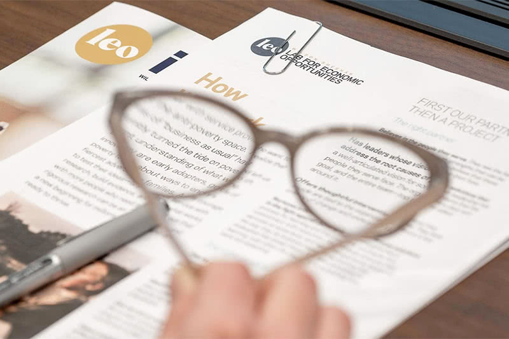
The length of the eyeglass nose bridge is what (centimeters)?
about 1.9 cm
What's the camera's distance to the eyeglasses (centimeters)?
about 50.1 cm
Compute the real length of the eyeglass frame. Use centimeters.
about 13.4 cm
Determine the length of the eyeglasses. Use centimeters.
about 14.6 cm
Measure the width of the silver paper clip located at (294, 55) from the image. Use centimeters.
about 1.0 cm
Depth reading at the silver paper clip located at (294, 55) (centimeters)?
about 57.5 cm
Let me know the depth of the eyeglass frame. Use centimeters.
about 47.2 cm
